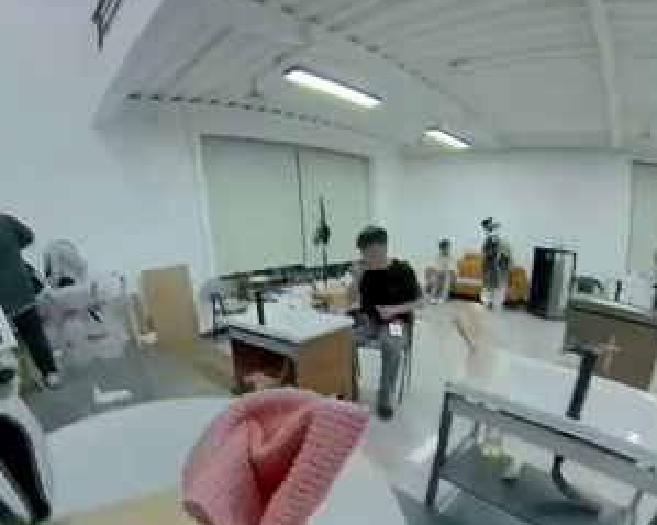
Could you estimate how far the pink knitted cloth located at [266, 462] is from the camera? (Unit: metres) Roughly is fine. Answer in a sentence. From where the picture was taken, the pink knitted cloth located at [266, 462] is about 0.09 m away.
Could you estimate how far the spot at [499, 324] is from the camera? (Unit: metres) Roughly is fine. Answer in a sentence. From where the picture was taken, the spot at [499, 324] is about 4.64 m away.
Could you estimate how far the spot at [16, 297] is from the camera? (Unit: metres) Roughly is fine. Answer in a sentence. From where the picture was taken, the spot at [16, 297] is about 1.90 m away.
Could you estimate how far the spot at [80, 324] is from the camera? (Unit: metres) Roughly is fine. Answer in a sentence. From where the picture was taken, the spot at [80, 324] is about 2.61 m away.
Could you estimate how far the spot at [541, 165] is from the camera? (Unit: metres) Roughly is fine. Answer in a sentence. From where the picture was taken, the spot at [541, 165] is about 5.49 m away.
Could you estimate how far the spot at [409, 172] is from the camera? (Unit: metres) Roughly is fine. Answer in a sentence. From where the picture was taken, the spot at [409, 172] is about 6.81 m away.
